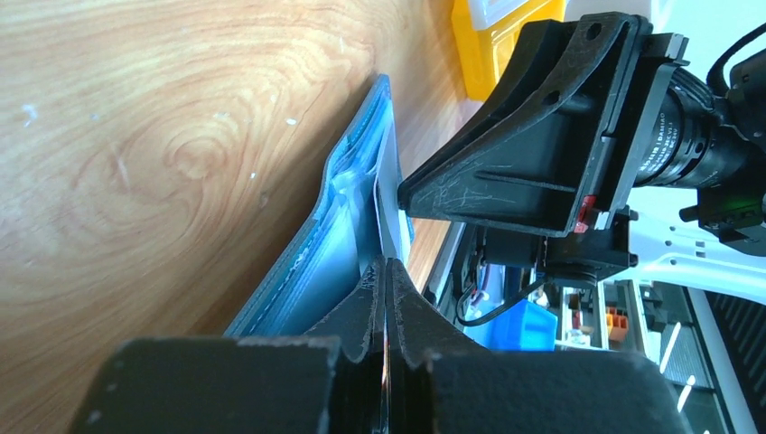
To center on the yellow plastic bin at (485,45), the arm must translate right.
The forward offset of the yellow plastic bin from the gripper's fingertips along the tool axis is 18.2 centimeters.
